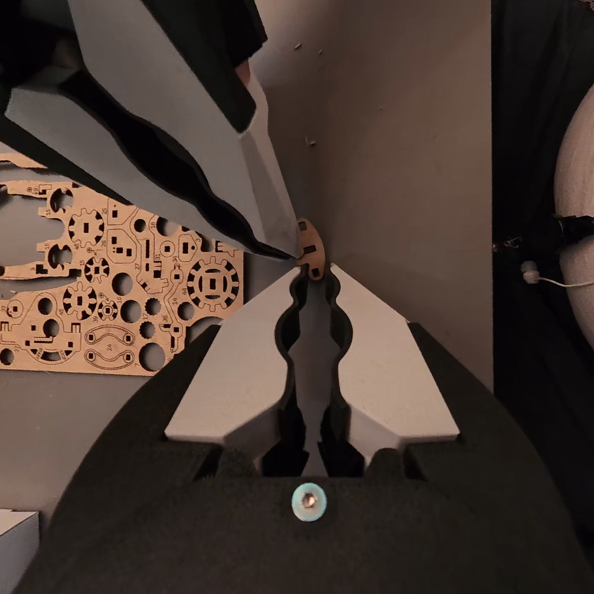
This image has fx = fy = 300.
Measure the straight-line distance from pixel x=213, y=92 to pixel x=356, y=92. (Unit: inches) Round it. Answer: about 4 inches
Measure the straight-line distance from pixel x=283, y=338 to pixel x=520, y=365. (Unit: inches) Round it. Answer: about 10 inches
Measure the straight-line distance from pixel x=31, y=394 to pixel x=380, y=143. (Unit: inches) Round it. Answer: about 10 inches
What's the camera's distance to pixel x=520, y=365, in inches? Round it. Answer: about 10 inches
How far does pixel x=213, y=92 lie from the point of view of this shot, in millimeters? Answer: about 78 millimeters
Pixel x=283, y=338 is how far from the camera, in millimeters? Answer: about 98 millimeters
